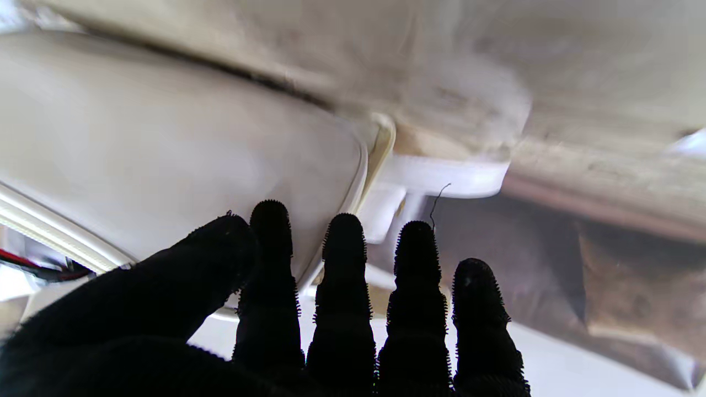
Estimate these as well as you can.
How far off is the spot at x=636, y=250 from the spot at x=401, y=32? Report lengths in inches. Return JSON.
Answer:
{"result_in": 20.9}
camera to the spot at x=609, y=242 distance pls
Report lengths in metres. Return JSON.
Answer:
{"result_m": 0.424}
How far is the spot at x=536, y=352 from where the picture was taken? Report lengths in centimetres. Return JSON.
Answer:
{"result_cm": 44.5}
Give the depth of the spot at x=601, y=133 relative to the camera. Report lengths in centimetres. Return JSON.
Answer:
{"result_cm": 9.8}
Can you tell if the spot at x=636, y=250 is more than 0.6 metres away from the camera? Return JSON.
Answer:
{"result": false}
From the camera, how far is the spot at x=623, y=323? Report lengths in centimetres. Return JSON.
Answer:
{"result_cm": 41.3}
